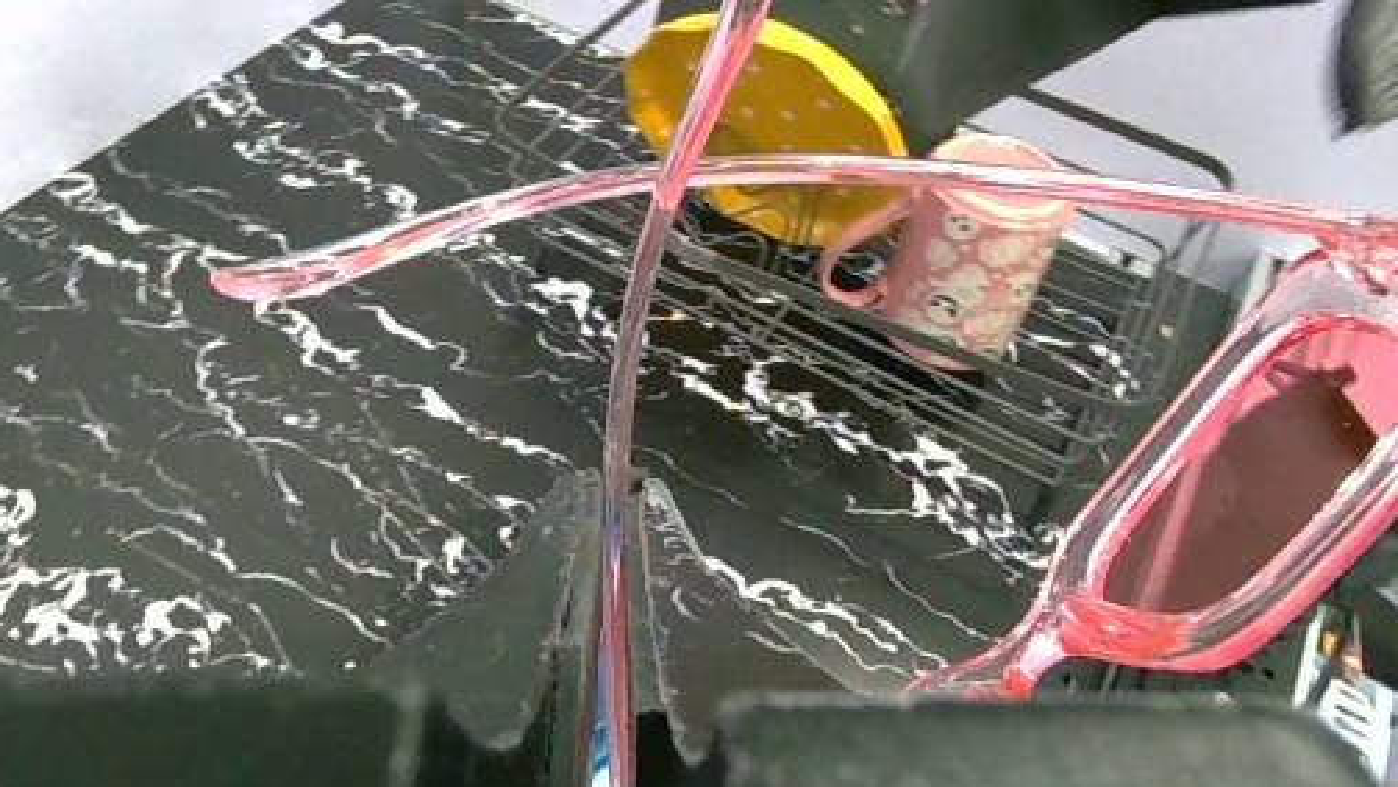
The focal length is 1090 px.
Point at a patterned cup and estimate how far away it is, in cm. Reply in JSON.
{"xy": [963, 273], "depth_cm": 62.2}
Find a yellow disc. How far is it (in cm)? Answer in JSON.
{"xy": [801, 98], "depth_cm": 62.8}
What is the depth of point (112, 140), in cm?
78.7
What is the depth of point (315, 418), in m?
0.635
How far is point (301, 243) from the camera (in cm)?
73.2
